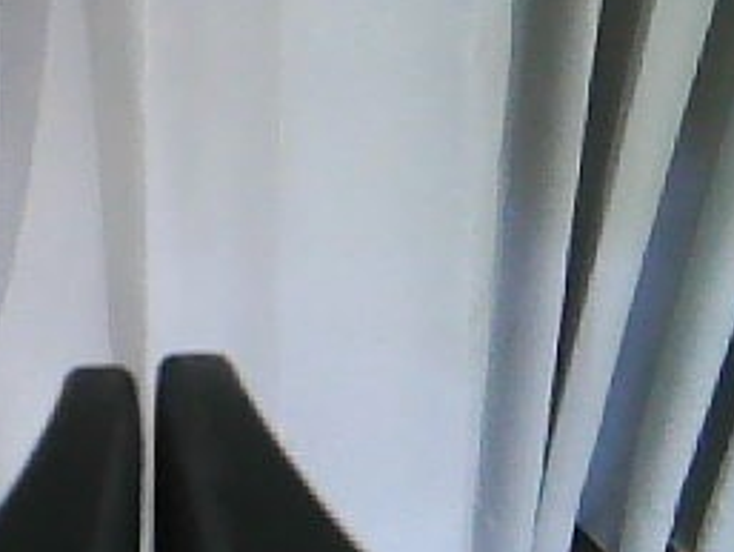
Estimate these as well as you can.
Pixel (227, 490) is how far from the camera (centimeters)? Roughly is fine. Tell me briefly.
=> The range from the camera to pixel (227, 490) is 10 centimeters.
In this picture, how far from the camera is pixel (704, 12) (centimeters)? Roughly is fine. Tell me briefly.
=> Pixel (704, 12) sits 102 centimeters from the camera.
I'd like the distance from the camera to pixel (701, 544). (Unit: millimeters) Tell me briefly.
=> Pixel (701, 544) is at a depth of 1317 millimeters.
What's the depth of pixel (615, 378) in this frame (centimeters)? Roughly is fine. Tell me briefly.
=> From the lens, pixel (615, 378) is about 126 centimeters away.
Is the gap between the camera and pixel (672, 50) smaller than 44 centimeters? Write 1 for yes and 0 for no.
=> 0
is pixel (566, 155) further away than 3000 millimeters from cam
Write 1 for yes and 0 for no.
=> 0
